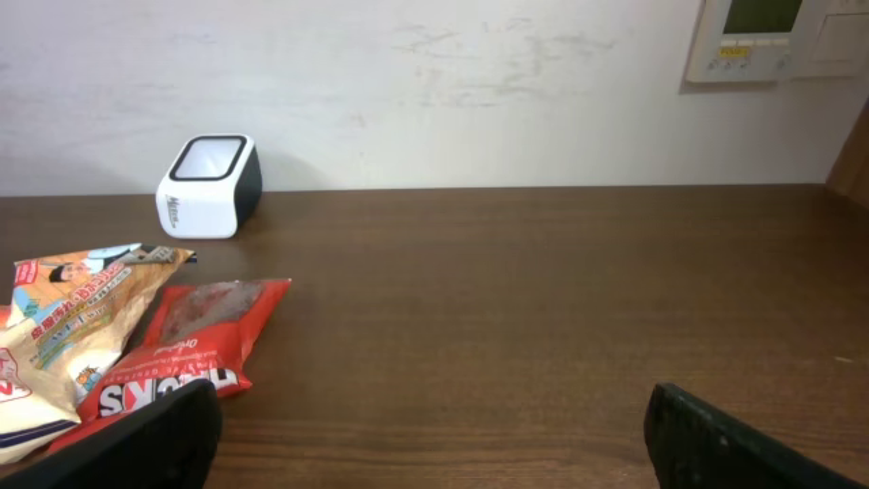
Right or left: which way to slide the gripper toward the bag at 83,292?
Left

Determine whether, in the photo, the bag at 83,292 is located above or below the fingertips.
Above

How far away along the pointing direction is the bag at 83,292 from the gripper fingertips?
0.193 meters

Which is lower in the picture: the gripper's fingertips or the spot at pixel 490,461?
The spot at pixel 490,461

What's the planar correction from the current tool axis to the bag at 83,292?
0.247 meters left and 0.089 meters down

